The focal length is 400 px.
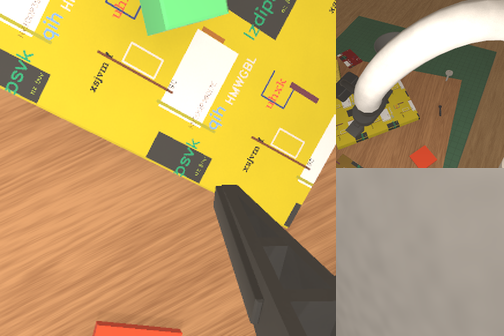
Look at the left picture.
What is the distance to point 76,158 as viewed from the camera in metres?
0.199

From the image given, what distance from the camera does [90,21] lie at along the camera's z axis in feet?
0.576

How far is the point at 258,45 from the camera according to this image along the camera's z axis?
0.206 meters

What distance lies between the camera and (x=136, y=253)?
22.3 centimetres

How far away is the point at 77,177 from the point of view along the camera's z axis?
0.662 feet
